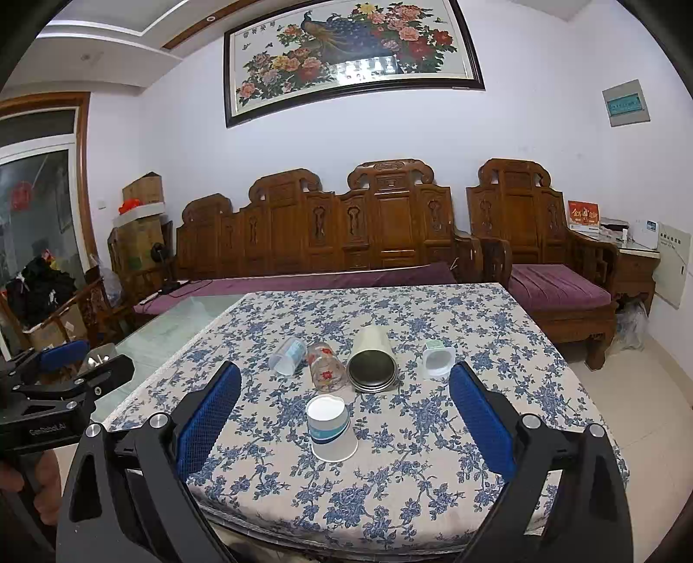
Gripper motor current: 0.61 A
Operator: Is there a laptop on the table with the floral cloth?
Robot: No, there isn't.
Operator: Farther one, pixel (287, 342) or the small mint cup at (438, 357)? Format: JSON
Robot: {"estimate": "pixel (287, 342)"}
Operator: what's the gap in depth from the paper cup at (331, 427) to the cream tumbler at (373, 362)
Measure in cm. Format: JSON
Robot: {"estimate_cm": 17.7}
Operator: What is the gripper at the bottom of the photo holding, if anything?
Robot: Nothing, it's empty.
Operator: Seen from the camera, which is farther off, pixel (257, 316) or pixel (285, 237)? Format: JSON
Robot: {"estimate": "pixel (285, 237)"}
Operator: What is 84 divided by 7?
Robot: 12
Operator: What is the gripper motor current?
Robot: 0.61 A
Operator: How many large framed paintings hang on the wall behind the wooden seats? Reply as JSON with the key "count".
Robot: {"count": 1}
Operator: Measure the straight-line distance from pixel (438, 126) to the small mint cup at (438, 357). Measure in cm. Format: JSON
Robot: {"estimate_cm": 147.4}
